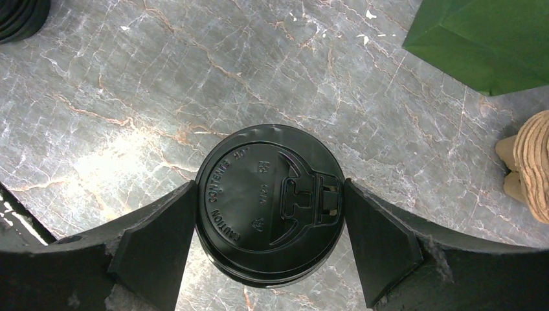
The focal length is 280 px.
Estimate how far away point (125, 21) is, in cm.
24.2
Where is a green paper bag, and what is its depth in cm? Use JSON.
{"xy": [481, 38], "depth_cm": 21.9}
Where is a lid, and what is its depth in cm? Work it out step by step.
Position in the image: (269, 221)
Edges: (269, 286), (271, 124)
Apparent size = √((271 − 269)² + (286 − 124)²) = 162 px
Physical size ≈ 8.5 cm
Distance = focal length × physical size ÷ apparent size = 280 × 8.5 ÷ 162 = 14.7 cm
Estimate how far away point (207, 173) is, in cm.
15.1
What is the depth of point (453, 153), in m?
0.286
